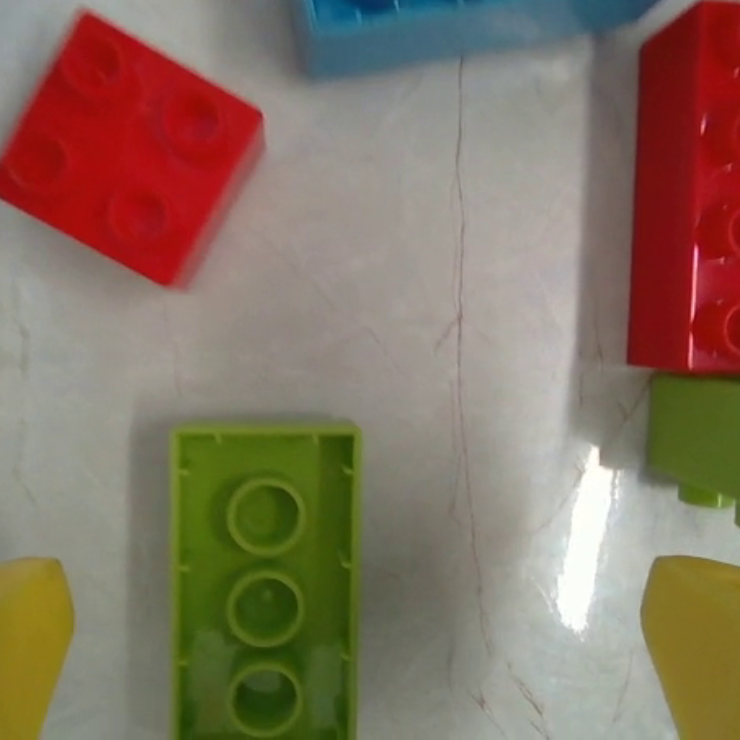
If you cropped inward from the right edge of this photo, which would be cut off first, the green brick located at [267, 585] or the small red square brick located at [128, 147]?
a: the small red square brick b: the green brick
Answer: b
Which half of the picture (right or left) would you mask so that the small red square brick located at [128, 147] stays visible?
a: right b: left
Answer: a
